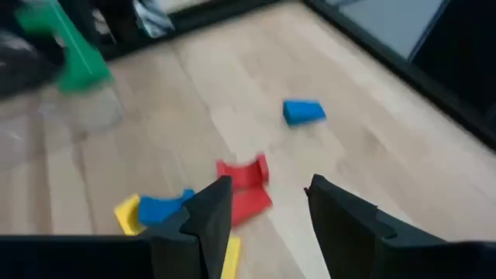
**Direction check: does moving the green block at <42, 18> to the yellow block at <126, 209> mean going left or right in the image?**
right

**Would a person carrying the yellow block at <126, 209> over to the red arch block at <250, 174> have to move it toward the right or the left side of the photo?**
right

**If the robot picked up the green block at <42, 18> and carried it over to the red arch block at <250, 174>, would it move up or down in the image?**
down

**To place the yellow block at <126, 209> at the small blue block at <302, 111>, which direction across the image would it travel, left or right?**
right

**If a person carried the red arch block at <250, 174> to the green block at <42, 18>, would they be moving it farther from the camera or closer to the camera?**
closer

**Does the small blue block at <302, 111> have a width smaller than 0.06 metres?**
yes

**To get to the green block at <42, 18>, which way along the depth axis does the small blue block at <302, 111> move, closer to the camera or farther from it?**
closer

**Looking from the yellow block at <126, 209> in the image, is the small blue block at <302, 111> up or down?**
up

